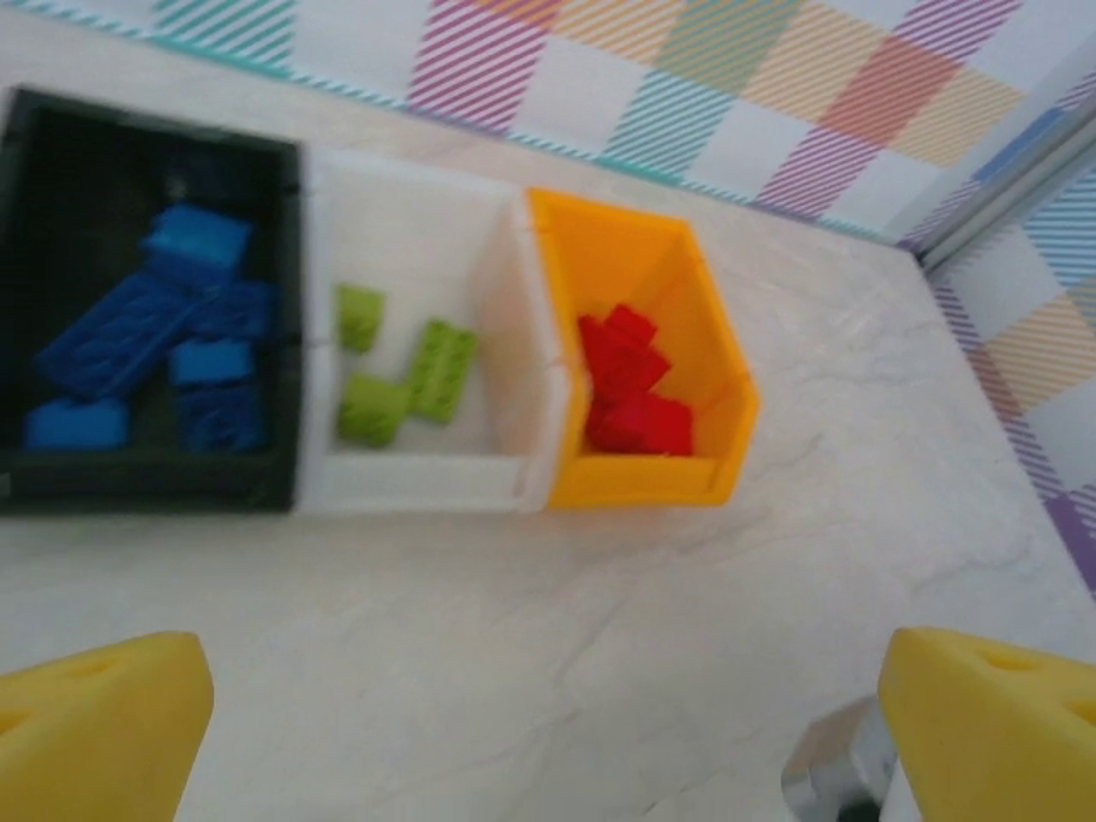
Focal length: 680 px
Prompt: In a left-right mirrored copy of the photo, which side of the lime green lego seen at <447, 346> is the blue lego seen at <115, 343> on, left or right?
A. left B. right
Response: B

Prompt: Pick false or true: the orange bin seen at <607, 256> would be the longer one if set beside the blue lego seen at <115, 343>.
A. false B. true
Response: B

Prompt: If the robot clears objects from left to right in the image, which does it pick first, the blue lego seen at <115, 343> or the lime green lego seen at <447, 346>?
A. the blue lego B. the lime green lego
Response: A

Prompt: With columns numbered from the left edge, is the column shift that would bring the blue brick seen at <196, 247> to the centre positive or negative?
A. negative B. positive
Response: B

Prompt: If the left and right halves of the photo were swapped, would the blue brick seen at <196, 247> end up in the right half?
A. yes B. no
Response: A

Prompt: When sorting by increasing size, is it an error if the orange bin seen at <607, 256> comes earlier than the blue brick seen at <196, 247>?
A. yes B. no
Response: A

